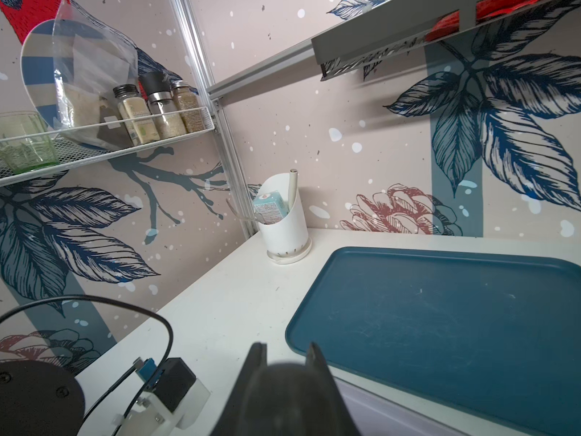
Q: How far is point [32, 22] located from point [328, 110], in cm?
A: 59.1
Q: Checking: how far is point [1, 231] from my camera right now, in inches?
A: 16.1
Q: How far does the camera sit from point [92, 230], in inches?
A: 20.1
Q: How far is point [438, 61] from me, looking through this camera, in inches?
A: 17.6
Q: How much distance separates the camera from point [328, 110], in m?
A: 0.581
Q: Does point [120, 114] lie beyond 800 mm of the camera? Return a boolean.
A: False
